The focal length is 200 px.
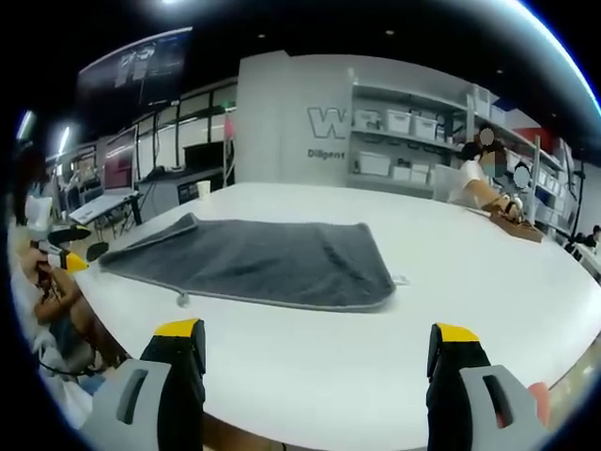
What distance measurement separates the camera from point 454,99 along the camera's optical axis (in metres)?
1.887

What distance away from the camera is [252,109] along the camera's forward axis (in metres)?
2.413

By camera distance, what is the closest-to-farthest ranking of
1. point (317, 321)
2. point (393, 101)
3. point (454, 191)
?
point (317, 321) → point (454, 191) → point (393, 101)

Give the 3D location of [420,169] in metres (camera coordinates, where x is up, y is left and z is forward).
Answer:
(0.839, -1.399, 2.198)

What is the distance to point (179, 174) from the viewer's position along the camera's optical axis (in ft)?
6.699

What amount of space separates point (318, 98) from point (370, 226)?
2597 millimetres

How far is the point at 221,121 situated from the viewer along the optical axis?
10.041ft

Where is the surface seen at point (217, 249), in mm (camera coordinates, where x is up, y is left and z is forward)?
(-35, 220, 426)

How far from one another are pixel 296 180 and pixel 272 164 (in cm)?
43.0

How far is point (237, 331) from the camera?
0.234 meters

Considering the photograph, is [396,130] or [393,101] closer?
[396,130]

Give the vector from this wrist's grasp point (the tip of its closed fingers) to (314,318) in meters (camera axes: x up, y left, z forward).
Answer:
(-0.066, 0.008, 0.140)

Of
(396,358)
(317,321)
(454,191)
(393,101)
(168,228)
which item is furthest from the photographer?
(393,101)

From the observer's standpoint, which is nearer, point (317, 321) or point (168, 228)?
point (317, 321)

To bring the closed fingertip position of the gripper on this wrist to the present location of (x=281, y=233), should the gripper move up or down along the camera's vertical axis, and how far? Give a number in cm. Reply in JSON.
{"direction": "up", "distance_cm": 5.8}

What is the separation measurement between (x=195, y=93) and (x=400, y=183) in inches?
163.62

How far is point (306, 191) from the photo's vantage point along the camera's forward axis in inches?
41.22

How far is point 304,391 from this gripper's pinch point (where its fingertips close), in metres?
0.119

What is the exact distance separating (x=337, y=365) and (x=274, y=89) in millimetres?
3144

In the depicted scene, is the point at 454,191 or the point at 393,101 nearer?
the point at 454,191

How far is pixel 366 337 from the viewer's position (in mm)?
235

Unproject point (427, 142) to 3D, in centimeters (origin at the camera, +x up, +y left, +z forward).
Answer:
(104.0, -130.7, 178.9)

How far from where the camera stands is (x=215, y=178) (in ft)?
8.607

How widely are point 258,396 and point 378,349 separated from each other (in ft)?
0.517

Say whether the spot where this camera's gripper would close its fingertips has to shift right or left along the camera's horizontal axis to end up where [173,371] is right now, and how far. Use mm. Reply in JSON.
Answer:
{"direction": "left", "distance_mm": 73}

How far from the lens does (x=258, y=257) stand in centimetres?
40.6

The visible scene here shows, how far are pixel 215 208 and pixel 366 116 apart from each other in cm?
202.5
